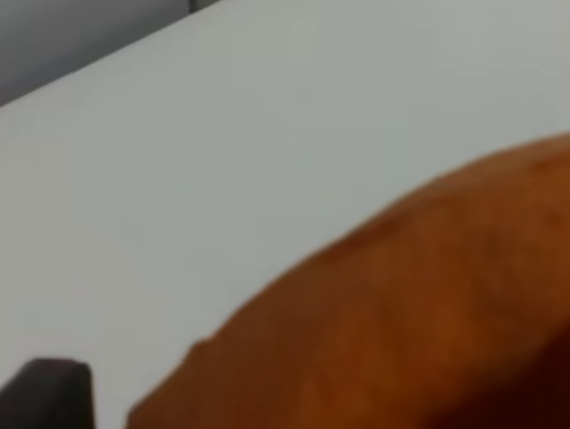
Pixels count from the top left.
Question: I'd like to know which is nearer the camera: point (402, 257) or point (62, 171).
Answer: Point (402, 257)

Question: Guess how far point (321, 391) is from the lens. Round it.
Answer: Approx. 9 cm

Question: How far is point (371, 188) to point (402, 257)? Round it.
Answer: Approx. 29 cm

